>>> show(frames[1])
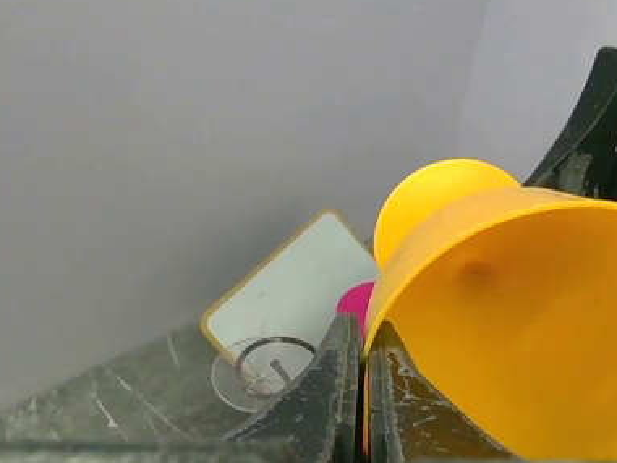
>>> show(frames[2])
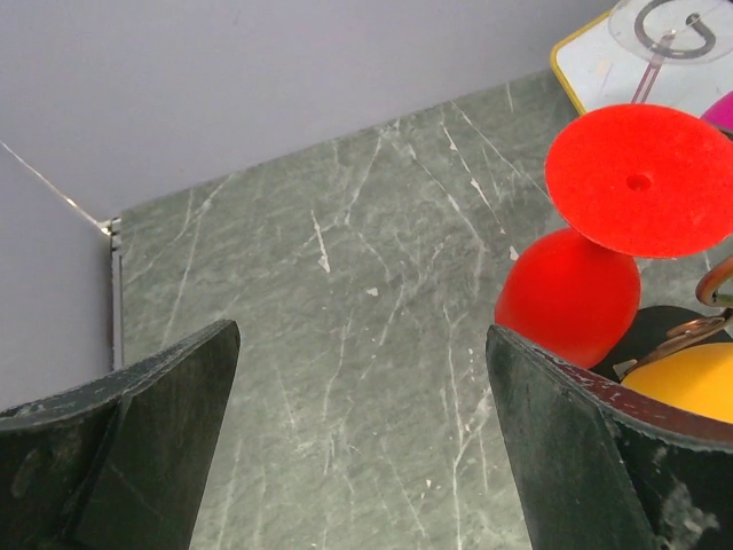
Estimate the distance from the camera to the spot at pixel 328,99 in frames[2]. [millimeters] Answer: Depth: 622 millimetres.
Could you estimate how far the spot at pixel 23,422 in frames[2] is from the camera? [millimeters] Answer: That's 67 millimetres.
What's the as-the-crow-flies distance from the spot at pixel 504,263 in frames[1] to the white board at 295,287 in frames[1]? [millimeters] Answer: 622 millimetres
